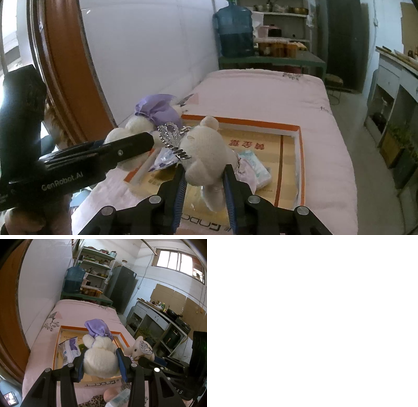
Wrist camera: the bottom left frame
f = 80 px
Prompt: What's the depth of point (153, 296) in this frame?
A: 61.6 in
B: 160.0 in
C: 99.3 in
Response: A

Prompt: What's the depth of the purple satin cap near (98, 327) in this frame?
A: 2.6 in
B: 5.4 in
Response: B

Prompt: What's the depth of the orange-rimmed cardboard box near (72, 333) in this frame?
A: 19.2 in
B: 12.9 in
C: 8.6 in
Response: B

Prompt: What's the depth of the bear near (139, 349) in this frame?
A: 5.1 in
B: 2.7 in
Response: A

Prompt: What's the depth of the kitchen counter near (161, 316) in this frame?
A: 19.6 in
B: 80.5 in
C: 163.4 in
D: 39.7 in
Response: D

